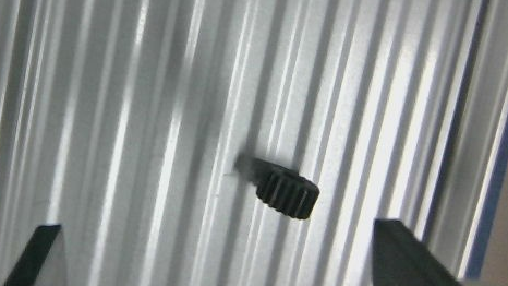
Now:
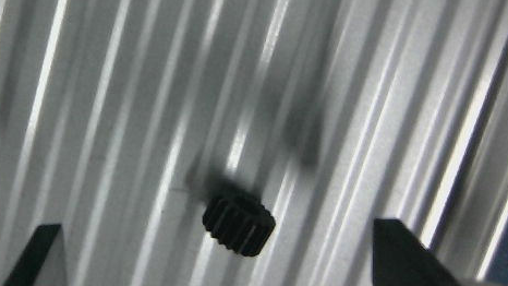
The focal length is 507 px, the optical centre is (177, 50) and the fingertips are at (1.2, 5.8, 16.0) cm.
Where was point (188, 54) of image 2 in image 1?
[228, 55]
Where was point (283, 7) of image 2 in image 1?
[306, 7]
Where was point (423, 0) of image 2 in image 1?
out of view
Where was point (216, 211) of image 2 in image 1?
[270, 184]
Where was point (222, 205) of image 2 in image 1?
[276, 179]
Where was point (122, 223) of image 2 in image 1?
[182, 211]
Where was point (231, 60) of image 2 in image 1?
[266, 57]
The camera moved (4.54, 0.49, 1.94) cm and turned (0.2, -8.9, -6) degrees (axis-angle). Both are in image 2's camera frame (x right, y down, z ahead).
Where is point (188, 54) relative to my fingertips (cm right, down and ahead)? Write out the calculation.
Same point in image 1: (228, 55)
Lens distortion: small
With the camera's turn undone = (228, 55) rotated by (-0.2, 8.9, 6) degrees = (308, 67)
Disparity in x = 308 - 188 = 120 px
Pixels from centre = 308 - 177 = 131 px
Depth = (focal length * move right - pixels from centre * move ahead) / disparity = (507 * 4.54 - 131 * 1.94) / 120 = (2301.78 - 254.14) / 120 = 2047.64 / 120 = 17.1 cm
Right of the camera = (x - centre x) * depth / focal length = (188 - 177) * 17.1 / 507 = 0.4 cm
Down from the camera = (y - centre y) * depth / focal length = (54 - 50) * 17.1 / 507 = 0.1 cm
From the fingertips = (right, down, depth) - fingertips = (0.4, 0.1, 17.1) - (1.2, 5.8, 16.0) = (-0.8, -5.7, 1.1) cm
Between the fingers? no
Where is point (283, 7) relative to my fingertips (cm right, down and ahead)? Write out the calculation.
Same point in image 1: (306, 7)
Lens distortion: small
With the camera's turn undone = (306, 7) rotated by (-0.2, 8.9, 6) degrees = (398, 25)
Disparity in x = 398 - 283 = 115 px
Pixels from centre = 398 - 177 = 221 px
Depth = (focal length * move right - pixels from centre * move ahead) / disparity = (507 * 4.54 - 221 * 1.94) / 115 = (2301.78 - 428.74) / 115 = 1873.04 / 115 = 16.3 cm
Right of the camera = (x - centre x) * depth / focal length = (283 - 177) * 16.3 / 507 = 3.4 cm
Down from the camera = (y - centre y) * depth / focal length = (7 - 50) * 16.3 / 507 = -1.4 cm
From the fingertips = (right, down, depth) - fingertips = (3.4, -1.4, 16.3) - (1.2, 5.8, 16.0) = (2.2, -7.2, 0.3) cm
Between the fingers? no
